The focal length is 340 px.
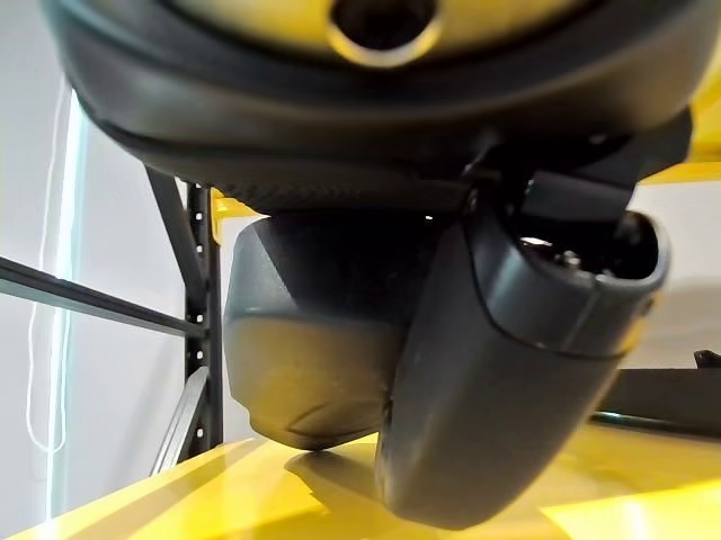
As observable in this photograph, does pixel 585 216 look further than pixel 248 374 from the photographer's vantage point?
No

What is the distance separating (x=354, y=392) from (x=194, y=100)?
0.074 m

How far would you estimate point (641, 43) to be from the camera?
4.1 cm

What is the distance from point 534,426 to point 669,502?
63mm

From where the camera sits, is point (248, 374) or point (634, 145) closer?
point (634, 145)

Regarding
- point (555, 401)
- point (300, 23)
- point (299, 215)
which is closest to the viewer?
point (300, 23)

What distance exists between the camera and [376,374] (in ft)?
0.289

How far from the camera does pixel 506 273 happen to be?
5.6cm

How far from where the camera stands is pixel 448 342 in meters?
0.066

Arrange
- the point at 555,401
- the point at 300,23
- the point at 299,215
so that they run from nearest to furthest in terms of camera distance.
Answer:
the point at 300,23 < the point at 555,401 < the point at 299,215

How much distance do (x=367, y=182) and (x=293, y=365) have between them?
54 millimetres

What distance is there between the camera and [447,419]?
2.78 inches

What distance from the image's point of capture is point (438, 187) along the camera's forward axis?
65 millimetres

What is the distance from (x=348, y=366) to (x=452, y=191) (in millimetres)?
50

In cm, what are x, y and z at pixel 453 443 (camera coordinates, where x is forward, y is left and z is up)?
(7.4, -1.7, -3.5)

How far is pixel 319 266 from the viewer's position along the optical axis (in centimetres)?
8.6

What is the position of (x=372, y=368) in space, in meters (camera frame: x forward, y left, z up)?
(0.087, 0.001, -0.022)

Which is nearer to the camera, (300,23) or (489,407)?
(300,23)

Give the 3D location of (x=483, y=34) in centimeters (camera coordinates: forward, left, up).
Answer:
(4.6, -1.4, 3.4)

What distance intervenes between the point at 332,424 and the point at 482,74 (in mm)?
123

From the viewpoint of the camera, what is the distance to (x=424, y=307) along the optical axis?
0.242ft

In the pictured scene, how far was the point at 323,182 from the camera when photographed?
0.066 metres

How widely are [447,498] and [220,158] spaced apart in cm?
9.3
